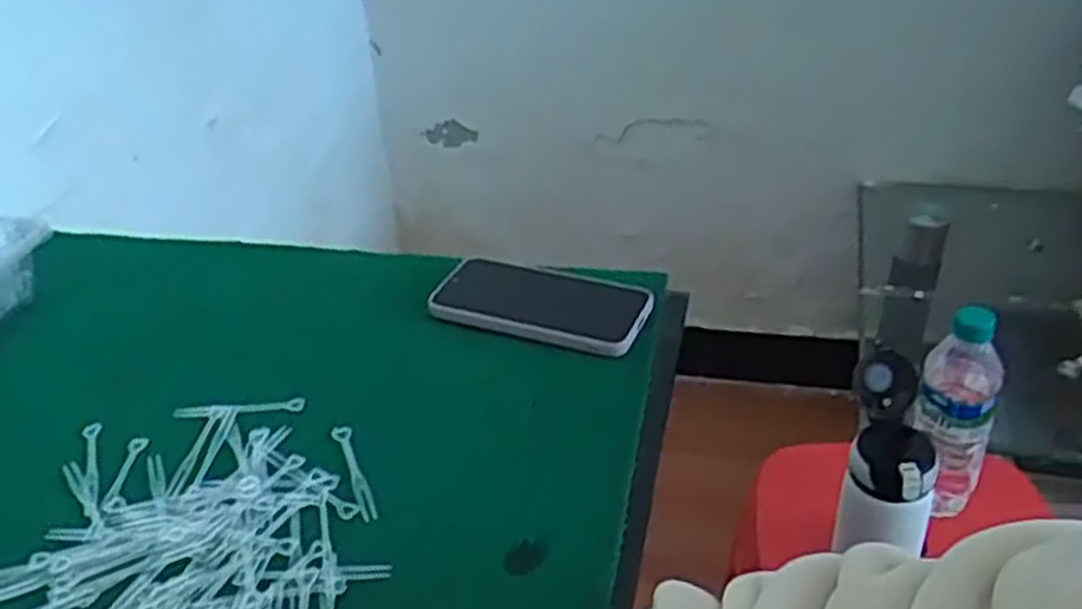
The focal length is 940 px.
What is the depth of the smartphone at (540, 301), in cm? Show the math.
Edges: (436, 285), (644, 325)
True size across the view ~ 16.0 cm
Size in pixels = sqrt((644 - 436)**2 + (325 - 285)**2) = 212 px
Depth = focal length * true size / size in pixels = 940 * 16.0 / 212 = 70.9 cm
